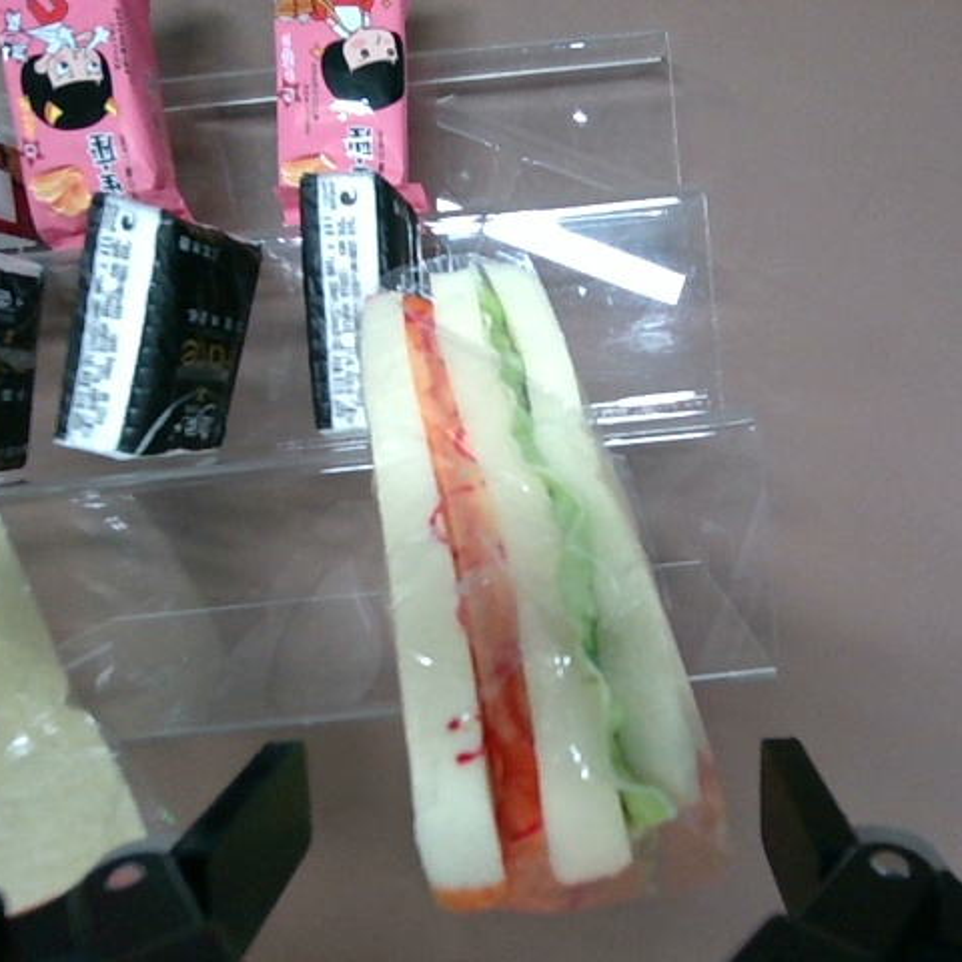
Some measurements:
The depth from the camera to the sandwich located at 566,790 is 121 millimetres.
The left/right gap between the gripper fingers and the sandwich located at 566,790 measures 6 millimetres right.
